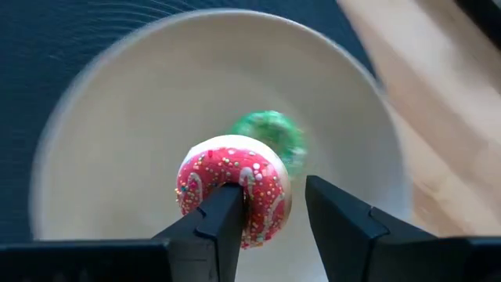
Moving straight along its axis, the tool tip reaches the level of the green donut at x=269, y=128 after 0.05 m.
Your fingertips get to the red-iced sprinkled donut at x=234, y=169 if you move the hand 0.02 m to the left, 0.01 m up and 0.01 m back.
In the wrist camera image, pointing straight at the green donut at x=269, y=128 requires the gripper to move up.
